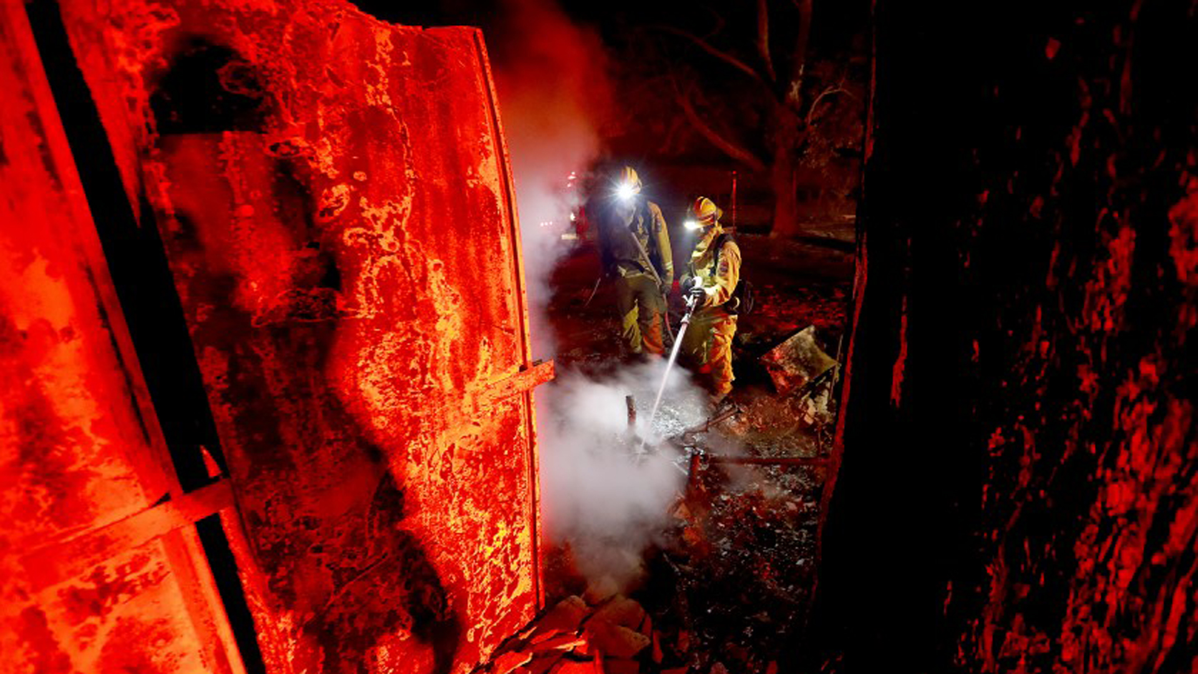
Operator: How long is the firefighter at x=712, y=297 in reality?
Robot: 172 cm
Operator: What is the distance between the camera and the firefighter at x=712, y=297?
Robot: 484 cm
